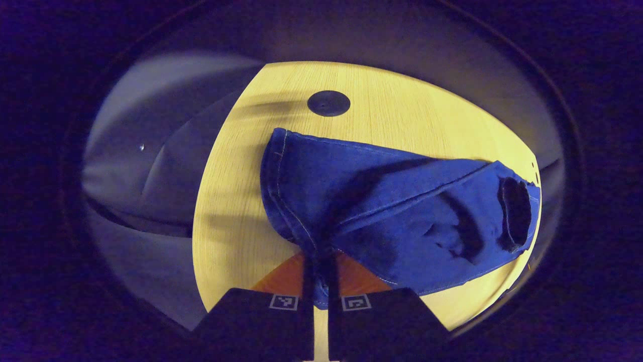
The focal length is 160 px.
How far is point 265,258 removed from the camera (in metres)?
0.143

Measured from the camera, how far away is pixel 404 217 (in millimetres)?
134

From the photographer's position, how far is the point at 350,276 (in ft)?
0.282

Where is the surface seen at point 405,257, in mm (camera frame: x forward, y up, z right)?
(124, -79, 80)

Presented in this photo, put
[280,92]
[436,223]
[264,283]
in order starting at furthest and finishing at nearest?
[280,92]
[436,223]
[264,283]

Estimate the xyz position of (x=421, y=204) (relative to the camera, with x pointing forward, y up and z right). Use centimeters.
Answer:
(13.6, -2.3, 10.0)

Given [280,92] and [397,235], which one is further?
[280,92]

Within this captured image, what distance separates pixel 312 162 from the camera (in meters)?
0.165

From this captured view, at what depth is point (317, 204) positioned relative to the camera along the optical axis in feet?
0.492

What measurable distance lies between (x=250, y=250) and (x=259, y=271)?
1.12 inches

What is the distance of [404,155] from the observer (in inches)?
6.16

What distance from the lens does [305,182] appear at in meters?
0.159

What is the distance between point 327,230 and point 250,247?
0.085 metres

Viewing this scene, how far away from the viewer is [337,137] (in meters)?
0.174

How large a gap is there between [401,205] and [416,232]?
0.036m

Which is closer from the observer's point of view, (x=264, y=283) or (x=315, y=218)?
(x=264, y=283)

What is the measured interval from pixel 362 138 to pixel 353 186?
67 mm
